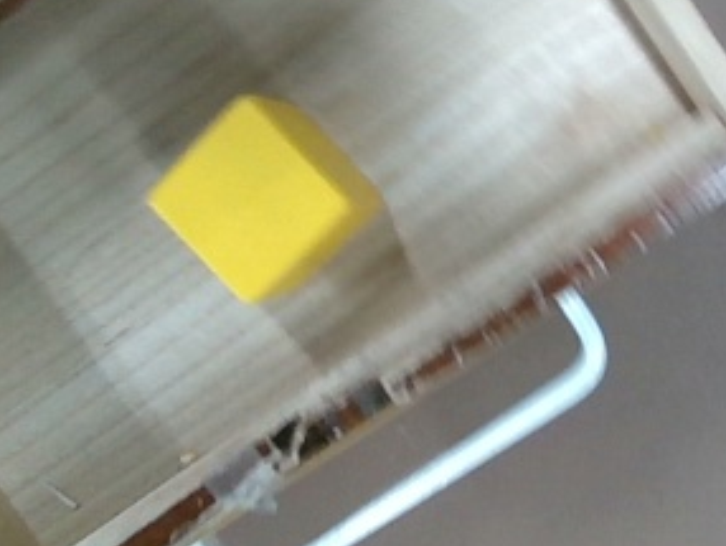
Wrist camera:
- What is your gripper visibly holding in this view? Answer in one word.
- Nothing
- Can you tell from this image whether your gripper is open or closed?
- No, the gripper's fingers can't be made out in this view, so its state can't be told.
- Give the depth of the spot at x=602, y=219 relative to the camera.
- 11 in
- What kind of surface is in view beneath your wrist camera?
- It is a pale, wood-grained surface with a rough, frayed edge.
